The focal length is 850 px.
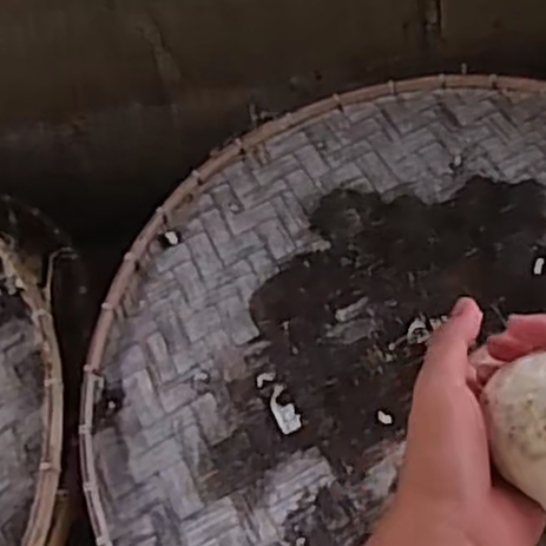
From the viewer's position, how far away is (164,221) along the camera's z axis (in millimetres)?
944

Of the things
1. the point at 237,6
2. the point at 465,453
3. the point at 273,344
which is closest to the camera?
the point at 465,453

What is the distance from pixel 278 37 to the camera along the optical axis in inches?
38.73

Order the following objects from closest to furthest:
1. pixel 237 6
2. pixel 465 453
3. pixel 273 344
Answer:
pixel 465 453 < pixel 273 344 < pixel 237 6

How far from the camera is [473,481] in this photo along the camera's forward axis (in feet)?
1.28

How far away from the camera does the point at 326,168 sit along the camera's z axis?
951 mm

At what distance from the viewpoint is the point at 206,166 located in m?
0.98

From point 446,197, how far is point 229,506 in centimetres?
38.8

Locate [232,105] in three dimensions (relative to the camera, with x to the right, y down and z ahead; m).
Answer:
(-0.048, -0.210, 1.072)

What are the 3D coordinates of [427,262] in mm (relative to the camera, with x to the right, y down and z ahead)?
(161, -11, 870)

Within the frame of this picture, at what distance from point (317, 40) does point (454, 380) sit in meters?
0.67

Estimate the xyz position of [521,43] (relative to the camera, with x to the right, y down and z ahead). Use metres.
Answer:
(0.306, -0.284, 1.005)

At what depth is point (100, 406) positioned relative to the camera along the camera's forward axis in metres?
0.84

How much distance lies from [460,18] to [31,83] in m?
0.51

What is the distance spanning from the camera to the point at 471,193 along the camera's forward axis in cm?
89.9

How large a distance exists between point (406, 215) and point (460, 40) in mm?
256

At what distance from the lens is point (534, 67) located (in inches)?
41.12

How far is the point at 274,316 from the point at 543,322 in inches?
18.15

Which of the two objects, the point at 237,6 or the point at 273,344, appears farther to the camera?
the point at 237,6

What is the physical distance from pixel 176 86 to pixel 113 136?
0.403ft

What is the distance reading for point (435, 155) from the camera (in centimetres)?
93.5
